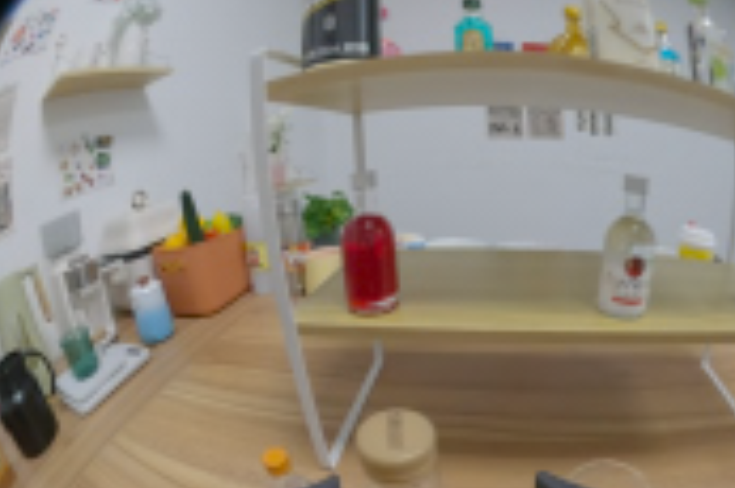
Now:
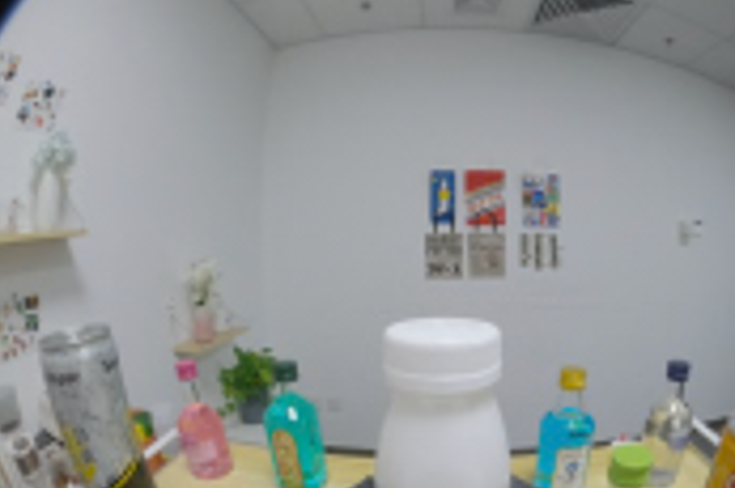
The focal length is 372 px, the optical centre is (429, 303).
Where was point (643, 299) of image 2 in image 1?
[691, 177]
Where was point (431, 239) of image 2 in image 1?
[491, 103]
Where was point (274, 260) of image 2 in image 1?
[336, 126]
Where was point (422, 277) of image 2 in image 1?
[485, 136]
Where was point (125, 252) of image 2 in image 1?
[200, 102]
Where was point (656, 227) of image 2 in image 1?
hidden
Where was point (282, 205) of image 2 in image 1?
hidden
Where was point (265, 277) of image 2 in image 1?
[327, 142]
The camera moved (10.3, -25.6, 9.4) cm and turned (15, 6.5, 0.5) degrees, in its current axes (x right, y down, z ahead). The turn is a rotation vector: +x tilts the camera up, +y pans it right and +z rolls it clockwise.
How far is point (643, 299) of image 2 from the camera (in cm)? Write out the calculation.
Same point in image 1: (691, 177)
Lens distortion: too large to triangulate
Depth by eye ≈ 191.3 cm
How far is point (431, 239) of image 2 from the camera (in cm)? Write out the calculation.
Same point in image 1: (491, 103)
Lens distortion: too large to triangulate
Depth by eye ≈ 190.5 cm
